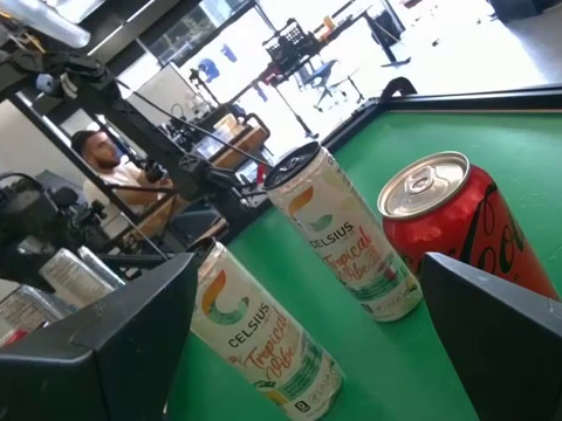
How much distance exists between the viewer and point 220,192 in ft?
2.483

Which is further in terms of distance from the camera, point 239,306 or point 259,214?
point 259,214

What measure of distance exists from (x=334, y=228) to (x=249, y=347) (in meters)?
0.103

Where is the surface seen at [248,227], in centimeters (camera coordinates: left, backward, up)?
(6.5, -76.8, -3.4)

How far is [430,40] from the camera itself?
11.786 ft

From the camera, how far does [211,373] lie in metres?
0.448

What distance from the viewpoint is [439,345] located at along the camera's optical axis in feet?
0.924

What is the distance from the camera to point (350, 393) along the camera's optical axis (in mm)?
301

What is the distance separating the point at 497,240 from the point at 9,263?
1.742ft

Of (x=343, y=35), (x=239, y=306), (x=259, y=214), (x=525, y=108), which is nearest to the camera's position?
(x=239, y=306)

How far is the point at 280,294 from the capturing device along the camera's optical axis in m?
0.488

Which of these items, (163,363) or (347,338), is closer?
(163,363)

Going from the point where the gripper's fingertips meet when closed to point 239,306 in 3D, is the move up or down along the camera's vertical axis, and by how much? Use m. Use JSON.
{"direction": "down", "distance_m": 0.043}

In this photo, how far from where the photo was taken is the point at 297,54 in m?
3.585

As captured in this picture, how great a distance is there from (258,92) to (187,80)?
670mm

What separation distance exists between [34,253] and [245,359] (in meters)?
0.383

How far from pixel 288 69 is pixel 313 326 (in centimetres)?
351.7

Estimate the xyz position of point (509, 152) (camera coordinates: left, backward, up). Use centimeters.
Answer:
(-24.7, -40.6, 6.3)

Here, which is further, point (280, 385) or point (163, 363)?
point (280, 385)

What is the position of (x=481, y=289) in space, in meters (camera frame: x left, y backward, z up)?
(-0.042, -0.080, -0.017)

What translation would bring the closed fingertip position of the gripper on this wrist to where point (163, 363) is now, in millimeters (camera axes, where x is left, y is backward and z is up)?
(37, 26, -15)

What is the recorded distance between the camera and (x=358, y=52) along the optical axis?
11.873ft

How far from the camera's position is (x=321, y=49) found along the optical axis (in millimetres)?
3586

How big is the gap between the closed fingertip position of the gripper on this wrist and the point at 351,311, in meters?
0.285

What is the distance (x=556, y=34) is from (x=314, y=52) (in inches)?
76.41

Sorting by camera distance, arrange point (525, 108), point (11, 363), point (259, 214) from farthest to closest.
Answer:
point (259, 214) > point (525, 108) > point (11, 363)

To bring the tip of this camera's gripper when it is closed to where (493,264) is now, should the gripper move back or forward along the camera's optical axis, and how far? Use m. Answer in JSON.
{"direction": "forward", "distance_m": 0.083}
